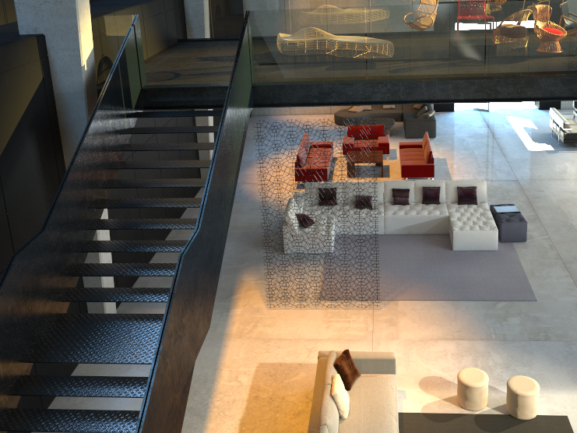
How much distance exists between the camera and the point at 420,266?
12.8m

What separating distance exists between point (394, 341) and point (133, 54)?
19.2 ft

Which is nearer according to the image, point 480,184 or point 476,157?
point 480,184

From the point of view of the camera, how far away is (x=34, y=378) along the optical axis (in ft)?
24.2

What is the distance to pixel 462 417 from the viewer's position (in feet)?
29.5

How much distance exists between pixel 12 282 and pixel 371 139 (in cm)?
1318

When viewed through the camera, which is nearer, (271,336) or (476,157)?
(271,336)

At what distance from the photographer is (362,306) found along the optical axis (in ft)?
38.2

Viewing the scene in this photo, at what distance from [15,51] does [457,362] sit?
7347 mm

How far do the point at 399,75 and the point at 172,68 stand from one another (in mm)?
5396

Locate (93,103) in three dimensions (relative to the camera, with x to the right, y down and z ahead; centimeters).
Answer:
(-280, -163, 981)

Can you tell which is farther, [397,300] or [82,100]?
[397,300]

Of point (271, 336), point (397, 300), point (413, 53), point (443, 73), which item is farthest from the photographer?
point (413, 53)

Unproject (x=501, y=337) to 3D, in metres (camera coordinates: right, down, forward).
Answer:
(3.24, 1.82, 10.54)

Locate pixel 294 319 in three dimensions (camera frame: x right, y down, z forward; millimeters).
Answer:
(109, 1656, 11411)

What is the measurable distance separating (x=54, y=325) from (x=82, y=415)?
1.33 metres

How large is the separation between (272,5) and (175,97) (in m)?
21.5

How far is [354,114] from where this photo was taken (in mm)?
21943

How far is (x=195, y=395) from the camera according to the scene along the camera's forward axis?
32.2 feet

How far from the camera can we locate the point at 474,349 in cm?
1032

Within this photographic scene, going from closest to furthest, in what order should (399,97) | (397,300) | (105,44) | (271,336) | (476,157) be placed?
(399,97) < (271,336) < (397,300) < (476,157) < (105,44)

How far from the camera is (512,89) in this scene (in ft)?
32.3

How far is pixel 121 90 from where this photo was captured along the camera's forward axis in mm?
9700
